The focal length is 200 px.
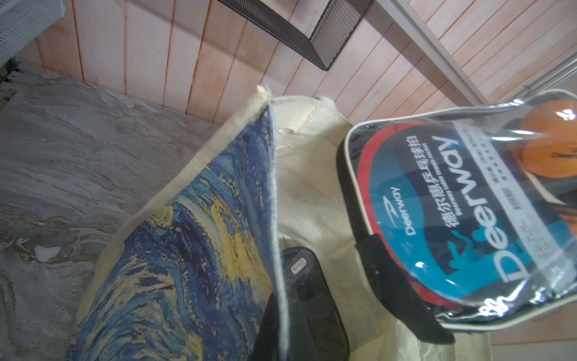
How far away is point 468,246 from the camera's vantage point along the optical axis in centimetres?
12.2

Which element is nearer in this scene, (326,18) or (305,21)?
(326,18)

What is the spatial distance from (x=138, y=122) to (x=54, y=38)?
0.531 feet

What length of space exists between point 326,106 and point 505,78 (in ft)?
2.617

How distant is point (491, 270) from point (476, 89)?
2.224 ft

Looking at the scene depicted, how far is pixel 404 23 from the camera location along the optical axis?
392 mm

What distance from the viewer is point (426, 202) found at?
13.2cm

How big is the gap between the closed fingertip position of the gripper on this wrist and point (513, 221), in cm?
14.6

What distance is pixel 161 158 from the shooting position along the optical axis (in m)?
0.371

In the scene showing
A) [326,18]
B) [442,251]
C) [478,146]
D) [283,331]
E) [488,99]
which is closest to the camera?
[283,331]

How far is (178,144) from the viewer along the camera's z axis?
40.6 centimetres

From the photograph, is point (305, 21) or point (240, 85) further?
point (240, 85)

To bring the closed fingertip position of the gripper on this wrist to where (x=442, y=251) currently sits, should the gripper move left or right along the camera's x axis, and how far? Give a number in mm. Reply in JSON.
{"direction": "right", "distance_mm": 96}

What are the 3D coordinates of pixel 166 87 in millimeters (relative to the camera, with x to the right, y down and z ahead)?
(-247, -194, 429)

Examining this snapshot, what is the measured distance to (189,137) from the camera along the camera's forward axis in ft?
1.404

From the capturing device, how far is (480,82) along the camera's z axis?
59.3 cm

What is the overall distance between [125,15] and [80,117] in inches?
6.82

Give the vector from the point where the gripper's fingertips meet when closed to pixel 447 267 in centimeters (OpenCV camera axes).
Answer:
(9.6, -0.5, 2.4)

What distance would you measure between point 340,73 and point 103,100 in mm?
494

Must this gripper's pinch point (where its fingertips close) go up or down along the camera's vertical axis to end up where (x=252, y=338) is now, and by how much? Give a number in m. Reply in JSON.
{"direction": "down", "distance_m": 0.018}

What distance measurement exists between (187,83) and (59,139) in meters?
0.229

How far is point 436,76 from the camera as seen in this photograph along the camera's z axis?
1.809 ft

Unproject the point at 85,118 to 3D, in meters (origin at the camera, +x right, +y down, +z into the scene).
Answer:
(-0.332, -0.105, 0.339)

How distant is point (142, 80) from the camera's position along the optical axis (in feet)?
1.347

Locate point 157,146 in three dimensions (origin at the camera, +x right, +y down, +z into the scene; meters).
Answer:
(-0.236, -0.067, 0.381)

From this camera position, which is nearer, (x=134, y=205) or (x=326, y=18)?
(x=134, y=205)

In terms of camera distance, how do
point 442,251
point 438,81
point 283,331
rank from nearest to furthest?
point 283,331 < point 442,251 < point 438,81
